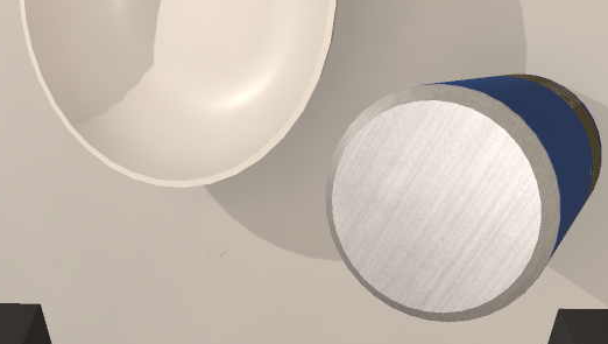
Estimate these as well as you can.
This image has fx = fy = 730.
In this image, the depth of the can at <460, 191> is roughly 190 millimetres.
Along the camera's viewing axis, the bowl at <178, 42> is 366 millimetres out.
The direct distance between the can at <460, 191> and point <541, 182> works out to 20 millimetres.
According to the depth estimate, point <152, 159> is 351 millimetres from the camera.
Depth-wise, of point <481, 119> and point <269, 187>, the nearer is point <481, 119>.
